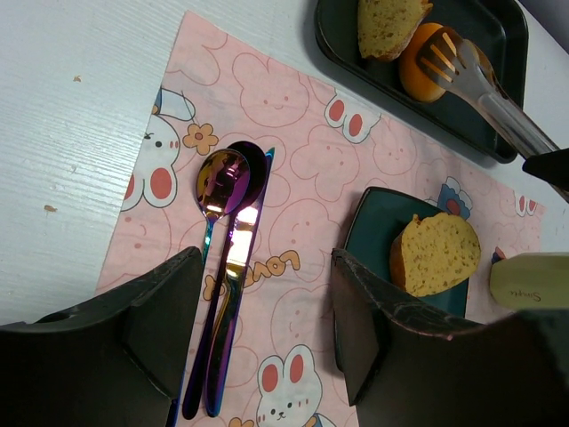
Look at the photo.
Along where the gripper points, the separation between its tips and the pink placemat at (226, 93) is 18 cm.
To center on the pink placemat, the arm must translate left.
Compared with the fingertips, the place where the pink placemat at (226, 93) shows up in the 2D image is higher.
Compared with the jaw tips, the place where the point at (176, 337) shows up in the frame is lower.
